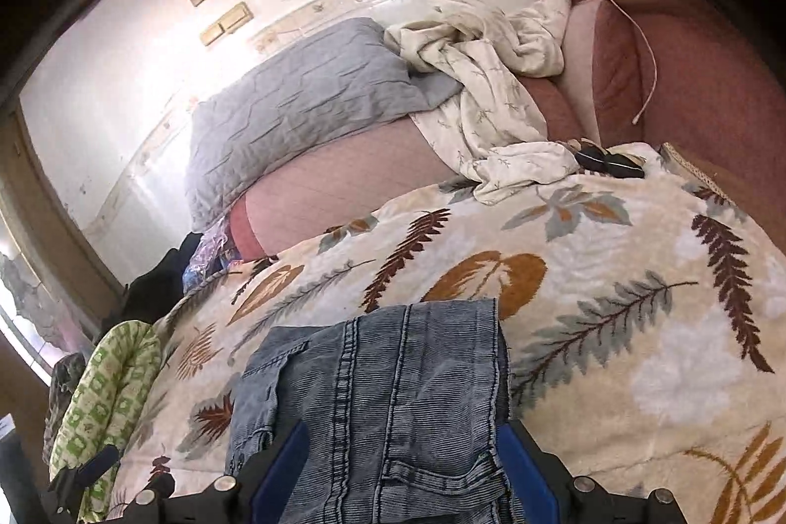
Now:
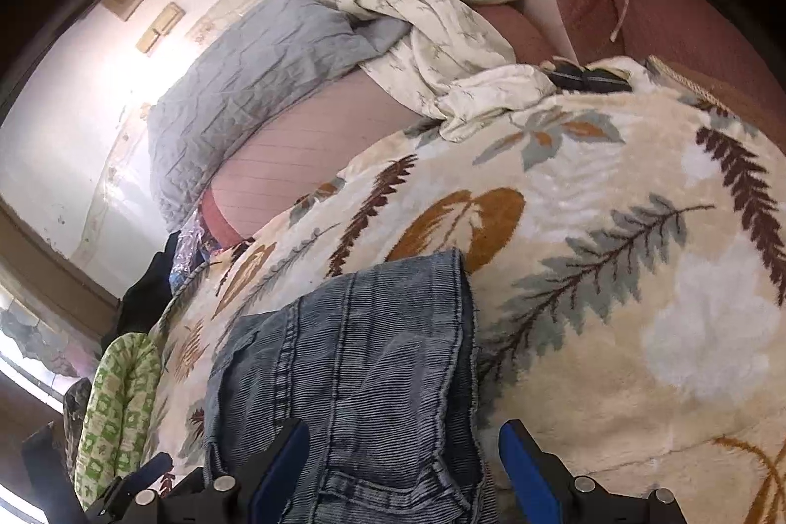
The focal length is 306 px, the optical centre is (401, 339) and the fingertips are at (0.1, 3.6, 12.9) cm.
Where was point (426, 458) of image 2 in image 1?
[482, 447]
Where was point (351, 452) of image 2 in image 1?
[409, 447]
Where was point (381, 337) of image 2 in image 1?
[432, 360]
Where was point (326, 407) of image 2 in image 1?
[384, 410]
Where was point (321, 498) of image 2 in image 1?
[384, 483]
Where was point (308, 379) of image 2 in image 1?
[369, 386]
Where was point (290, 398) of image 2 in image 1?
[351, 400]
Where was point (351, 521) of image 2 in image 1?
[413, 501]
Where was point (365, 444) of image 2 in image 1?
[420, 441]
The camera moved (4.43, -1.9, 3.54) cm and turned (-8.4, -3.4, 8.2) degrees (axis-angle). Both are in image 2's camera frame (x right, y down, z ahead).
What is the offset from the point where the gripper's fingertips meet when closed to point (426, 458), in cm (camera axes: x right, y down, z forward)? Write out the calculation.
Same point in image 1: (482, 447)
Lens distortion: too large to triangulate
Estimated depth ≈ 11.0 cm
Right of the camera ≈ 0.9 cm
Down from the camera ≈ 4.5 cm
Offset = (right, down, depth) - fingertips = (0.9, 4.5, 11.0) - (0.1, 3.6, 12.9) = (0.8, 0.9, -1.9) cm
Would closing now pinch that exact spot? yes
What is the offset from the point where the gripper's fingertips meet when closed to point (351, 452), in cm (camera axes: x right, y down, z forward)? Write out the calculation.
Same point in image 1: (409, 447)
Lens distortion: small
With the camera's turn undone = (409, 447) rotated by (8.4, 3.4, -8.2) degrees = (438, 396)
Shift in x = 438 - 351 = 87 px
Pixels from centre = 438 - 401 = 37 px
Depth = (focal length · move right - pixels from centre · move ahead) / shift = (306 · 4.43 - 37 · 3.54) / 87 = (1355.58 - 130.98) / 87 = 1224.6 / 87 = 14.1 cm
Right of the camera ≈ -2.4 cm
Down from the camera ≈ 5.5 cm
Offset = (right, down, depth) - fingertips = (-2.4, 5.5, 14.1) - (0.1, 3.6, 12.9) = (-2.5, 1.9, 1.2) cm
Would closing now pinch that exact spot? no
